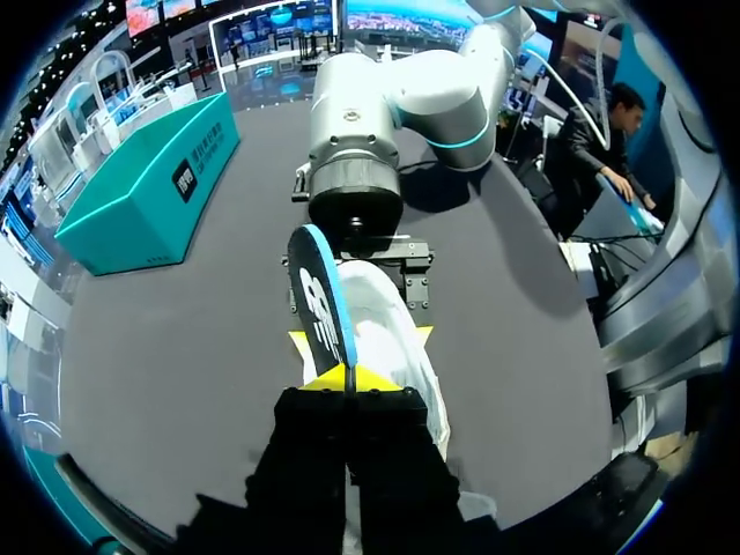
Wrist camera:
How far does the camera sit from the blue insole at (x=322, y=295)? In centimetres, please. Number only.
12.8
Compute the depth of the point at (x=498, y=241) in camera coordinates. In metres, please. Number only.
0.318
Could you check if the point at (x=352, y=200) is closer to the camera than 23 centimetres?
yes
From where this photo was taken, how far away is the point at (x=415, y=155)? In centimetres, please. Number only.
42.6
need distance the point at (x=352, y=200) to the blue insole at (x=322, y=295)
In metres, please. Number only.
0.065
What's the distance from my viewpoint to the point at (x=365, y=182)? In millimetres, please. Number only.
146
